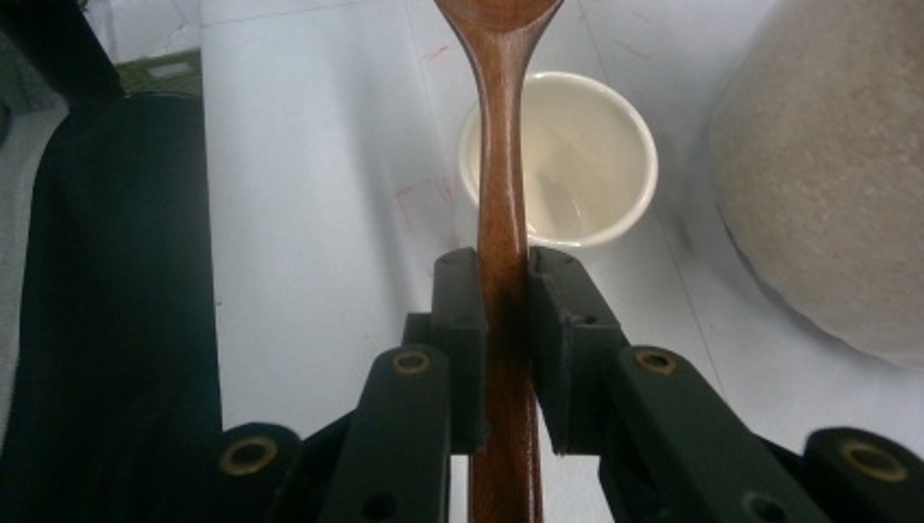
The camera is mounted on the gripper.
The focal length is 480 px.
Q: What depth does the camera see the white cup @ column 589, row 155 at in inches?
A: 7.1 inches
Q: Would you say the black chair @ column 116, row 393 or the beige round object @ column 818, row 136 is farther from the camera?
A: The black chair
